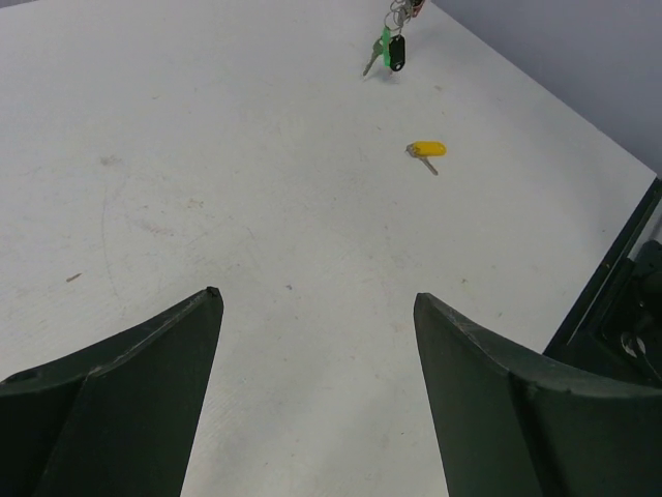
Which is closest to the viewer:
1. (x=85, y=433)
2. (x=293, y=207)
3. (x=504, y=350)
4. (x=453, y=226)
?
(x=85, y=433)

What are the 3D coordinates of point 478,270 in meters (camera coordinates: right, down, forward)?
(0.165, 0.019, 0.448)

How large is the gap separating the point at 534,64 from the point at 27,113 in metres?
0.746

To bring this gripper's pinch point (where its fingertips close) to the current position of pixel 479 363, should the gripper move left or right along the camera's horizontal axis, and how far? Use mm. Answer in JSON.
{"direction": "right", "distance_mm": 36}

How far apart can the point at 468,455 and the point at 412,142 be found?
47.8 cm

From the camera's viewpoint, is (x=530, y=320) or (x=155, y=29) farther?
(x=155, y=29)

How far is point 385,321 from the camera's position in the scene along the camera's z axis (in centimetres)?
39.1

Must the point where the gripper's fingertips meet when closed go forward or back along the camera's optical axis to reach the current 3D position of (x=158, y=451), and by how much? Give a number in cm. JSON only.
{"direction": "back", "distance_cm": 5.1}

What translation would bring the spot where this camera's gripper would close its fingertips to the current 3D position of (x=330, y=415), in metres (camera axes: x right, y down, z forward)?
(0.006, 0.118, 0.188)

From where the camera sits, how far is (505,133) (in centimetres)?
57.9

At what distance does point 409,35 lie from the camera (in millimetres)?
643

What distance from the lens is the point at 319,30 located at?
1.951 feet

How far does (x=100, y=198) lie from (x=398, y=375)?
0.324 m

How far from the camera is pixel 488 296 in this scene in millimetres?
434

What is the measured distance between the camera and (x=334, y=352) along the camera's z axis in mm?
365

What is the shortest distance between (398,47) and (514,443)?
552 millimetres

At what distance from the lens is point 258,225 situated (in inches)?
16.16

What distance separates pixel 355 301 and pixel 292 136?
0.215 m

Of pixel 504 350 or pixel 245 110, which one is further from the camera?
pixel 245 110

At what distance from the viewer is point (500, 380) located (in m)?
0.074

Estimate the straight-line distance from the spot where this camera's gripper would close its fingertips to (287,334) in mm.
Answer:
223

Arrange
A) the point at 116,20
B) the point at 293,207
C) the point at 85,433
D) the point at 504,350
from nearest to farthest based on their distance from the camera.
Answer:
the point at 85,433 → the point at 504,350 → the point at 293,207 → the point at 116,20

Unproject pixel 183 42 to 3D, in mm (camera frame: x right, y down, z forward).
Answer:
(-186, -268, 515)

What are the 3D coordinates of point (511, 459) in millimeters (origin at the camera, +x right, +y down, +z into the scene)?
(32, 36, 70)

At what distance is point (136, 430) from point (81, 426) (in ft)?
0.069

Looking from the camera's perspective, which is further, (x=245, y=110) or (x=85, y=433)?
(x=245, y=110)

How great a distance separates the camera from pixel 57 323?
322mm
